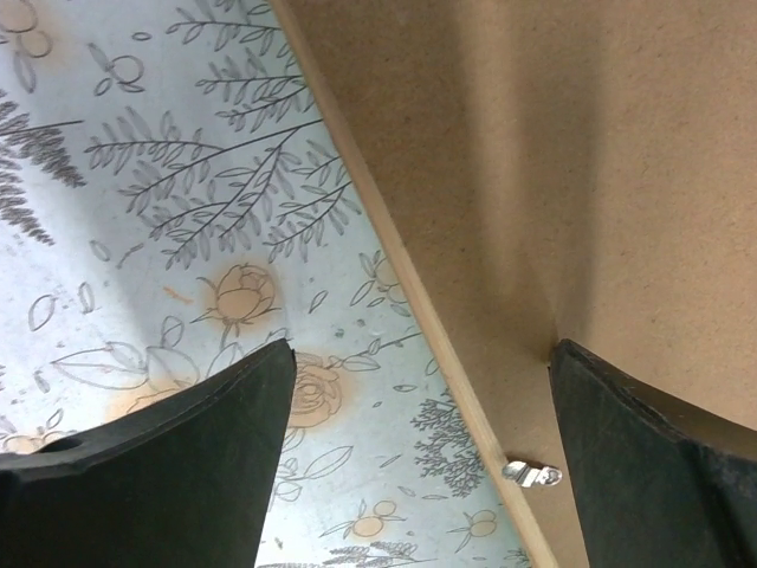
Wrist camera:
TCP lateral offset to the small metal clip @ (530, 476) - 3.7 centimetres to the right
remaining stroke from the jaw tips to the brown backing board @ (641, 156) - 3.7 centimetres
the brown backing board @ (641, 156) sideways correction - 6.1 centimetres to the right
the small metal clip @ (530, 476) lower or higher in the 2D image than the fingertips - lower
